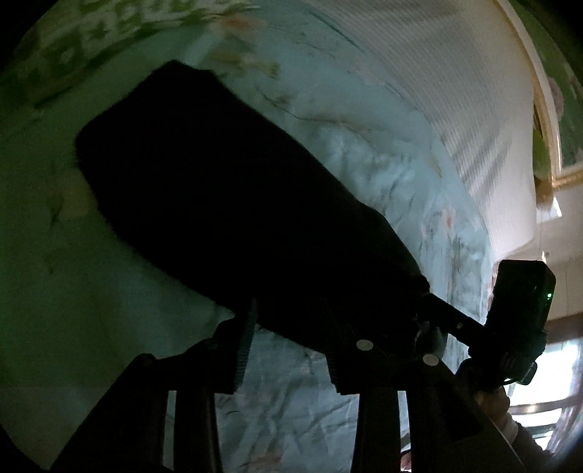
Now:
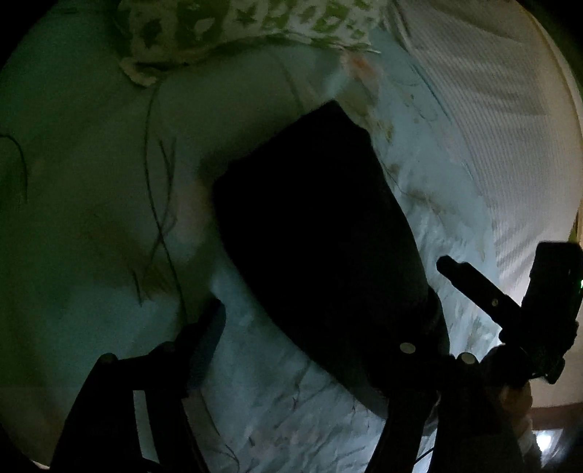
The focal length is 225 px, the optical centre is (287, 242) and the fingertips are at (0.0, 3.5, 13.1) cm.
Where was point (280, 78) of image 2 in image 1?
[137, 63]
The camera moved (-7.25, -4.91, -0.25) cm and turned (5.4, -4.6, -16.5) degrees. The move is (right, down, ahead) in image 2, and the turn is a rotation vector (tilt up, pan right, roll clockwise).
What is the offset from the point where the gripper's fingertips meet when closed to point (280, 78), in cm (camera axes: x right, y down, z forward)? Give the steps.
In image 1: (137, 63)
Lens distortion: too large to triangulate
Depth by eye ≈ 16.2 cm
Right of the camera ≈ -0.6 cm
Down from the camera ≈ -14.8 cm
Offset = (right, down, depth) - fingertips = (-0.6, -14.8, 16.2) - (0.0, 3.5, 13.1) = (-0.6, -18.3, 3.1) cm
Between the fingers? no
